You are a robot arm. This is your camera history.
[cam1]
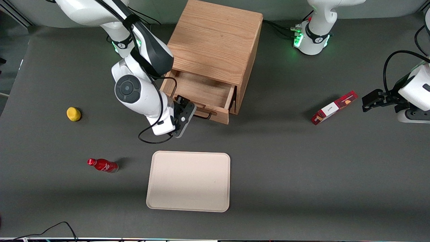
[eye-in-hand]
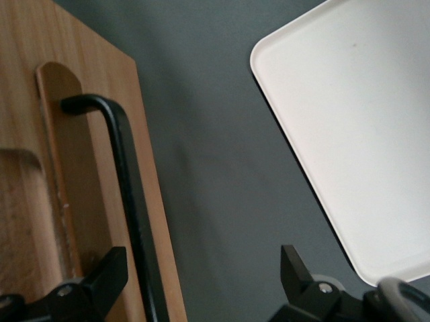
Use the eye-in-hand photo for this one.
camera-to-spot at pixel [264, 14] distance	375 millimeters.
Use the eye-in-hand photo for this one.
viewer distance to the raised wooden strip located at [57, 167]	134 millimeters.
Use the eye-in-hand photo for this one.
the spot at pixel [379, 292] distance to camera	91 millimeters.
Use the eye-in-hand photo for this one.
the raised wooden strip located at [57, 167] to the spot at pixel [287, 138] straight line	303 millimeters.
